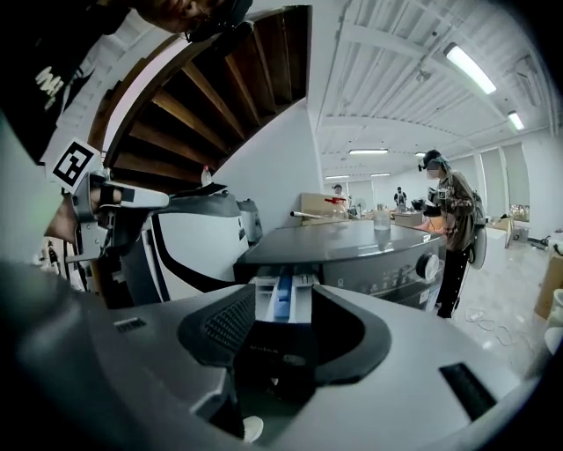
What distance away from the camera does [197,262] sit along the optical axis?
0.431m

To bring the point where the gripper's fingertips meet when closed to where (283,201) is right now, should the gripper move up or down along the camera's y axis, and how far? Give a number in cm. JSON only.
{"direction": "up", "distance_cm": 30.5}

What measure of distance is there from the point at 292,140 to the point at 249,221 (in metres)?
1.207

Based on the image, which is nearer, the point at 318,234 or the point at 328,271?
the point at 328,271

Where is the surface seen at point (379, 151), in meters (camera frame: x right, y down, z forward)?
(2.631, -1.884, 2.850)

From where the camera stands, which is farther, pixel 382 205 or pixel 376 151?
pixel 376 151

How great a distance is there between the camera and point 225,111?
1002 millimetres

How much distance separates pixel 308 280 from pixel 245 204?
1.067m

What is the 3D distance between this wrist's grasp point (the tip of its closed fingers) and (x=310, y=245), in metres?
0.272

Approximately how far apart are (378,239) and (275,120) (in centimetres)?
188.3

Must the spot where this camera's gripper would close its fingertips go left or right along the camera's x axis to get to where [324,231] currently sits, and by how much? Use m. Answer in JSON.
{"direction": "right", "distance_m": 0.185}

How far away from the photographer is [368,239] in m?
0.338

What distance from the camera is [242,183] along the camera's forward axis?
164.7 cm

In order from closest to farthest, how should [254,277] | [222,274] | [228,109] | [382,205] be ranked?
[254,277] < [382,205] < [222,274] < [228,109]

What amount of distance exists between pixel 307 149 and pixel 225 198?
144.8 centimetres

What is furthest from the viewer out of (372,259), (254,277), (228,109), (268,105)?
(268,105)

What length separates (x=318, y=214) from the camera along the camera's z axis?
1.493 metres

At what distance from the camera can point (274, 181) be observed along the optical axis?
1646 millimetres

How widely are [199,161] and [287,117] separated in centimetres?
126.6

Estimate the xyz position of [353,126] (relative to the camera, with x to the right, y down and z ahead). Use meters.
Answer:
(1.354, -1.797, 2.025)

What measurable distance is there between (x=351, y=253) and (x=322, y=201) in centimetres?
139.7

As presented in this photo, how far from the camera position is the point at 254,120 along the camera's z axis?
4.413 feet

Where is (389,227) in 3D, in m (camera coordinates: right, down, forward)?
(0.392, 0.025, 0.406)

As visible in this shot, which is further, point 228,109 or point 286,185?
point 286,185

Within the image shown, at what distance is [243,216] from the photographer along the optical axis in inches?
44.99

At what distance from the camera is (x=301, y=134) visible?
1573 mm

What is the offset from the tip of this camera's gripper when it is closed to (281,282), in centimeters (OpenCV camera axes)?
(0.5, 8.7, 18.0)
